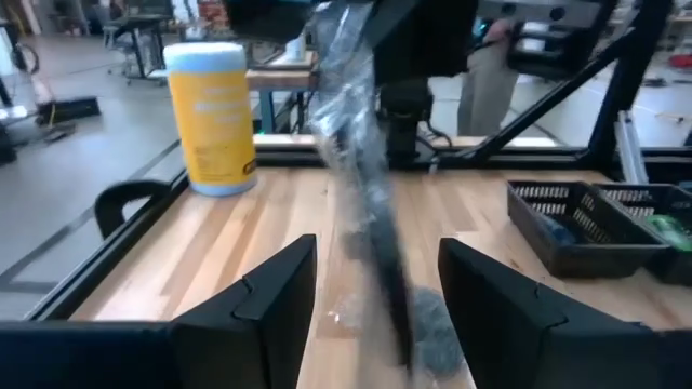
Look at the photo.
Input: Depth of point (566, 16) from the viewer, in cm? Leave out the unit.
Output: 15.2
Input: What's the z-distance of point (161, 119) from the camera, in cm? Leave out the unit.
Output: 388.0
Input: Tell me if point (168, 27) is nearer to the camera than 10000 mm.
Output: yes
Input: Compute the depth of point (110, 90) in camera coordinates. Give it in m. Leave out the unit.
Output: 4.806
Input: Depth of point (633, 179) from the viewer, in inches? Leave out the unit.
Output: 22.1
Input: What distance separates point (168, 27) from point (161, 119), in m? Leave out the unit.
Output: 2.117
